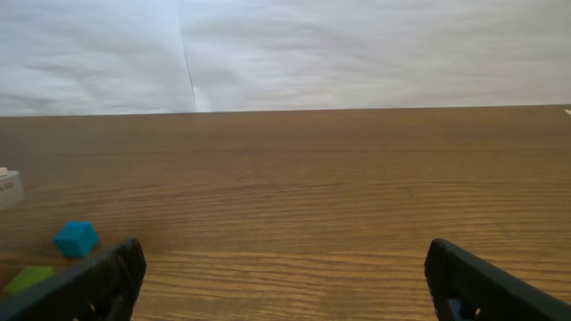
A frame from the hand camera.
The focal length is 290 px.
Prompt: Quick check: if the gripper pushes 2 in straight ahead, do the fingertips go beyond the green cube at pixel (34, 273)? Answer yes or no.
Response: no

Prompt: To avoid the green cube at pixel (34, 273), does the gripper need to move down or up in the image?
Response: up

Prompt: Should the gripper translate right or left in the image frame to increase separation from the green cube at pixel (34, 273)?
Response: right

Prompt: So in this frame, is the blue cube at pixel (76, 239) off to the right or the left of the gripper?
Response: left

